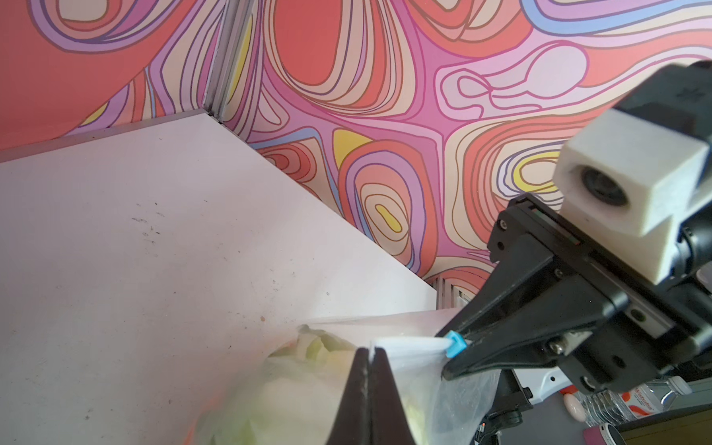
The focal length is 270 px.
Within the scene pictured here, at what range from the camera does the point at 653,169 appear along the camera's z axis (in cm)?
7.8

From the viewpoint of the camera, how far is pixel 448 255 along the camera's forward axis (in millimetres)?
701

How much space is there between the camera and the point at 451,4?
1.495ft

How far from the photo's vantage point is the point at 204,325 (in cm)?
36.7

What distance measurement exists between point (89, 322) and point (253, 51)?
56.1 cm

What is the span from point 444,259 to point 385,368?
0.672 metres

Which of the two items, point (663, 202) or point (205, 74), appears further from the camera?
point (205, 74)

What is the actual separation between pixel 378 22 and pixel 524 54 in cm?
27.7

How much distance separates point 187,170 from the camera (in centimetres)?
51.1

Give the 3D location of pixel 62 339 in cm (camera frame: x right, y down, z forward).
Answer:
(-30.2, 11.2, 29.3)

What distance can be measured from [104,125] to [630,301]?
0.719 meters

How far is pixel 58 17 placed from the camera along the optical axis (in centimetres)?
35.8

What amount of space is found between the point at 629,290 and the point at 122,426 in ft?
1.378

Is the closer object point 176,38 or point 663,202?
point 663,202

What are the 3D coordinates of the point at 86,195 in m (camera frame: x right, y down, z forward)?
(-0.379, -0.037, 0.393)

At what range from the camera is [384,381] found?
7.7cm

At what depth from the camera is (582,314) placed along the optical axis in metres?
0.119

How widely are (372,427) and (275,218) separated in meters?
0.515

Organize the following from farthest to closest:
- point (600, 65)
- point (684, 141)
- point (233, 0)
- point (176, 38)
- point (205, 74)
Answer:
1. point (205, 74)
2. point (233, 0)
3. point (176, 38)
4. point (600, 65)
5. point (684, 141)

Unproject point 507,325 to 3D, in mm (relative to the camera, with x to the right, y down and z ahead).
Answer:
(76, 48, 131)

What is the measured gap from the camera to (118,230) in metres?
0.385

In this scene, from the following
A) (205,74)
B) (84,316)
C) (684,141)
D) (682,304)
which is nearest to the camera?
(684,141)

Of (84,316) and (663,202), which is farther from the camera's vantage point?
(84,316)
